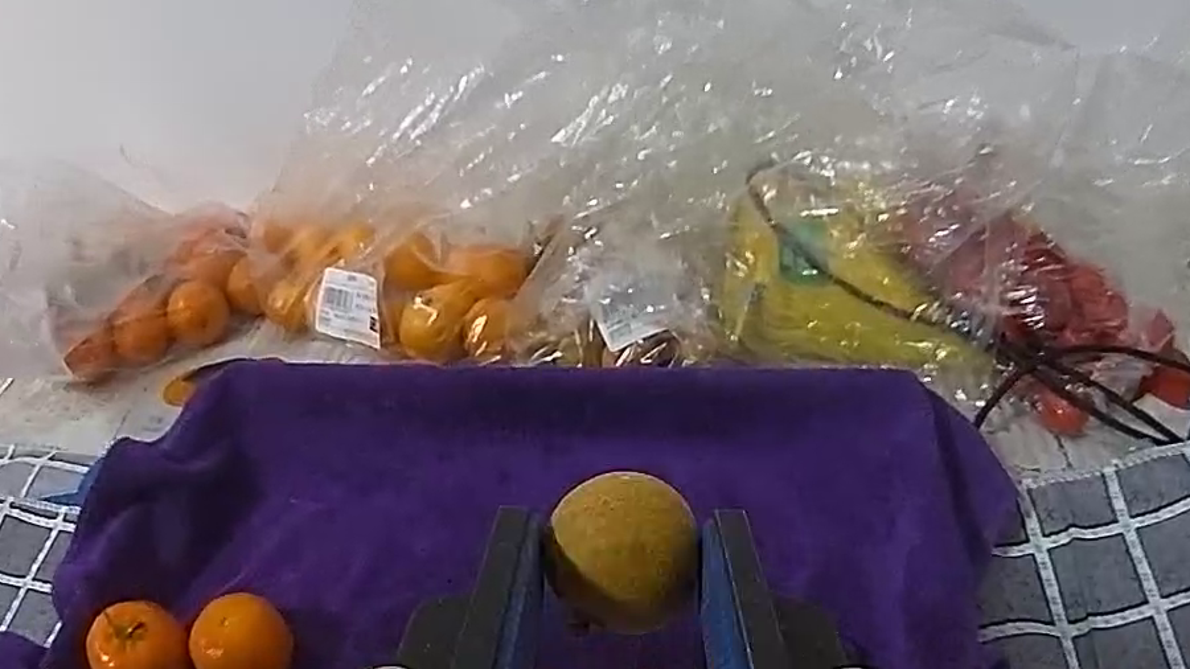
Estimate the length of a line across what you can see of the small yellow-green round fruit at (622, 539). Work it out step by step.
Real span ~ 2.4 cm
Opposite edges: (622, 472), (622, 632)
Span in pixels = 632 - 472 = 160 px
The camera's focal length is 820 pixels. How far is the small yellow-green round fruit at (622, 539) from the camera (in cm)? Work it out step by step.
Distance from the camera = focal length * real span / span in pixels = 820 * 2.4 / 160 = 12.3 cm
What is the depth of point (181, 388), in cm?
42.1
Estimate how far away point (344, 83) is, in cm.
38.8
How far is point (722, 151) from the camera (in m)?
0.371
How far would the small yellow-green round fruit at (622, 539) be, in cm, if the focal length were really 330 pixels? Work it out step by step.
Distance from the camera = focal length * real span / span in pixels = 330 * 2.4 / 160 = 5.0 cm
